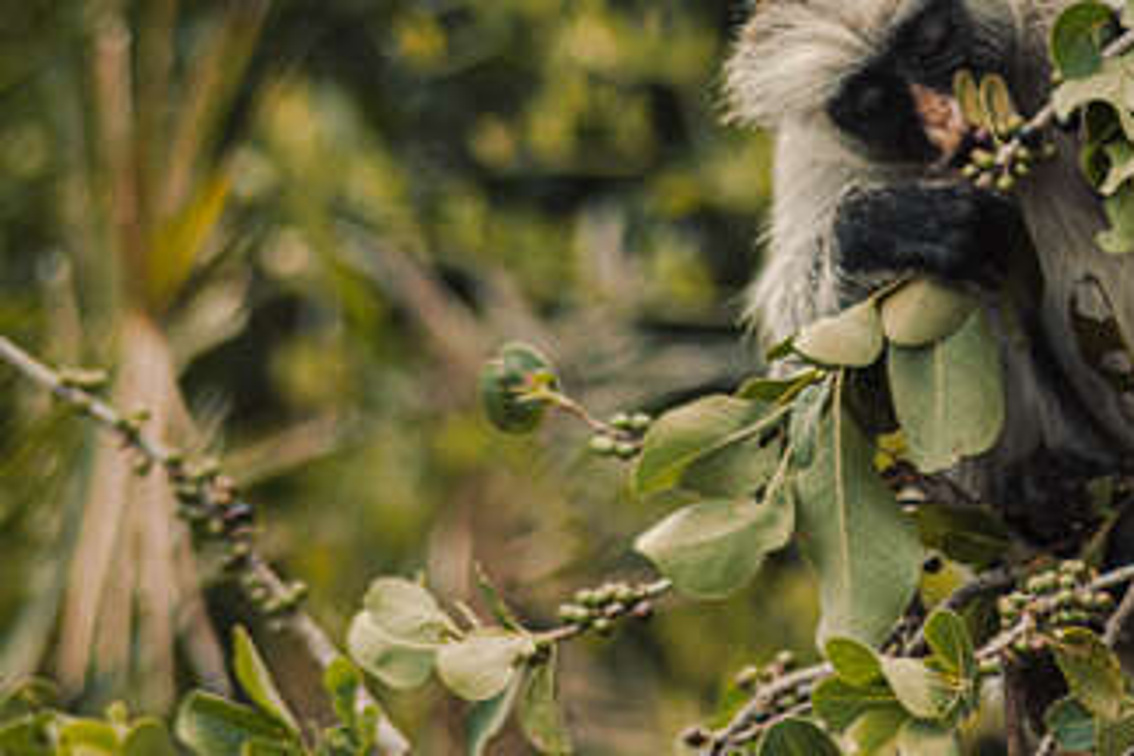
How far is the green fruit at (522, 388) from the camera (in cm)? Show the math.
Edge pixels: (517, 342), (517, 434)
Real size ~ 3.2 cm
Size in pixels = 434 - 342 = 92 px
Focal length ~ 22290 px
Distance = focal length * real size / size in pixels = 22290 * 3.2 / 92 = 775.3 cm
